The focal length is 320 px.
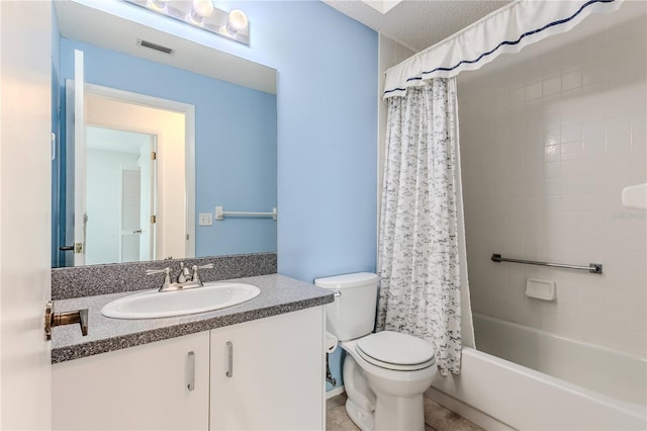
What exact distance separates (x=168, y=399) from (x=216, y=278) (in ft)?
2.00

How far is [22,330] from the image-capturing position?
0.40 metres

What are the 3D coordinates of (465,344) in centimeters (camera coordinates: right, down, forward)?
(79, 72, 175)

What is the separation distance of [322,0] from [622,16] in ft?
5.58

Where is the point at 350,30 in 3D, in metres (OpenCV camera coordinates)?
(0.17, -1.16, 1.98)

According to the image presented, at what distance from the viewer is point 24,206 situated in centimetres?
41

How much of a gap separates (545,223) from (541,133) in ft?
1.96

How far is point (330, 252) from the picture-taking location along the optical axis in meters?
1.90

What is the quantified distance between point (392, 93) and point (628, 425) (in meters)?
1.92

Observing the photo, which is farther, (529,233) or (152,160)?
(529,233)

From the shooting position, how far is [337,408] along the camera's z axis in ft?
6.08

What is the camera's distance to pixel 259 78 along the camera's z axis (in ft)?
5.36

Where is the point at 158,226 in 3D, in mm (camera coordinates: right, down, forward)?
(-720, 46, 1373)

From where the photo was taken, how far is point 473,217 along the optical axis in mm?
2492

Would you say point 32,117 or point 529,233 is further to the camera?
point 529,233

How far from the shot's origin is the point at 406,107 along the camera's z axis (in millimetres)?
1981

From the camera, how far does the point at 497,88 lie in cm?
233

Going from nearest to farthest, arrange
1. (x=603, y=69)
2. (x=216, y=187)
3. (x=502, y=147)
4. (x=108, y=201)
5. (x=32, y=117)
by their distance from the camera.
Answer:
(x=32, y=117) → (x=108, y=201) → (x=216, y=187) → (x=603, y=69) → (x=502, y=147)

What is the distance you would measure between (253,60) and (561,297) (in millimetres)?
2315

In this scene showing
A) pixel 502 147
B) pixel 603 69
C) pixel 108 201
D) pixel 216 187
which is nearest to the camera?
pixel 108 201

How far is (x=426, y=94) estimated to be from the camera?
1.88m

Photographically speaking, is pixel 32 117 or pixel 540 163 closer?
pixel 32 117

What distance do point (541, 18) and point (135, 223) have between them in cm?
196
